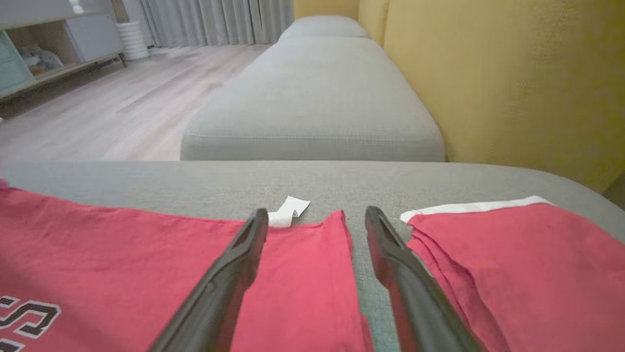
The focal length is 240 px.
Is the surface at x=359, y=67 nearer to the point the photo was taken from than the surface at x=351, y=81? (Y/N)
N

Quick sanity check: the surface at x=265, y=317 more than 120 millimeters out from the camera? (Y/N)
Y

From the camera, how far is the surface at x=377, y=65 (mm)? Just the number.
766

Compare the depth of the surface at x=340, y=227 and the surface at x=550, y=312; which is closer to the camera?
surface at x=550, y=312

